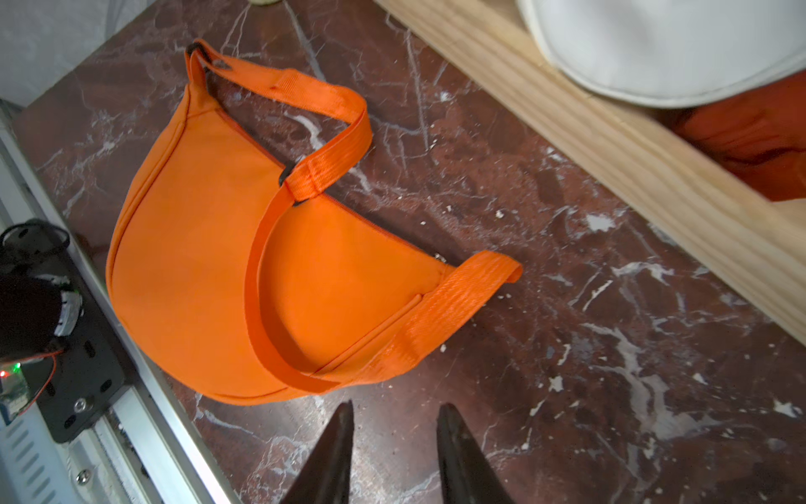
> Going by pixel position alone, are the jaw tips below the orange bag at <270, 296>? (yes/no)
Yes.
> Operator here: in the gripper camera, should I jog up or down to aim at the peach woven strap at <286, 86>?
It's up.
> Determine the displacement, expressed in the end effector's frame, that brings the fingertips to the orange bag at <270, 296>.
Move 91 mm left, 30 mm down and 108 mm forward.
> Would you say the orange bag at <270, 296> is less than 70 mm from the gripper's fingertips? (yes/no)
No
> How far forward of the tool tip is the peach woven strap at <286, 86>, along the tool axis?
264 mm forward.
